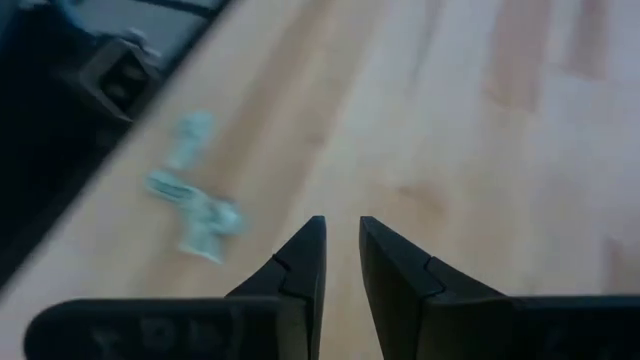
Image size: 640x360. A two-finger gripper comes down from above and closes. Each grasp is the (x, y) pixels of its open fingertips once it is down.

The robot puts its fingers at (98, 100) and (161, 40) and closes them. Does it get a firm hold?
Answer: No

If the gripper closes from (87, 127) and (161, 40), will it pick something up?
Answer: Yes

